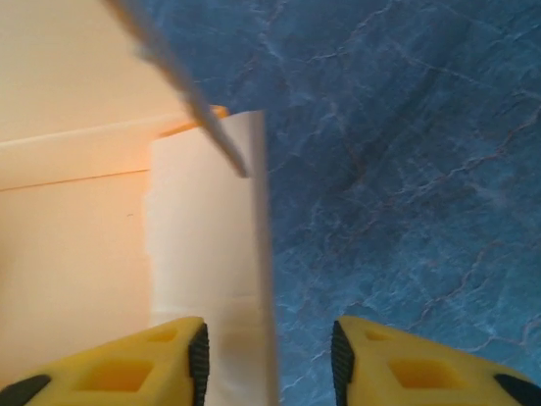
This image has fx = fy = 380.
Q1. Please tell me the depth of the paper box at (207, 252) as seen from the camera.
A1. 10.3 cm or so.

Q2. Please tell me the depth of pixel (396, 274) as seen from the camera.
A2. 15.8 cm or so.

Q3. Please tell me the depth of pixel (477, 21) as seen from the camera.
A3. 12.4 cm or so.

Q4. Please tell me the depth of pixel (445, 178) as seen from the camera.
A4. 13.9 cm or so.

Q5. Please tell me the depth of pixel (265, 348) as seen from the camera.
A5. 9.3 cm or so.

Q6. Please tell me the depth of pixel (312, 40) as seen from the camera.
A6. 17.4 cm or so.

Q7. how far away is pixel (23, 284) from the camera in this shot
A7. About 15.2 cm.

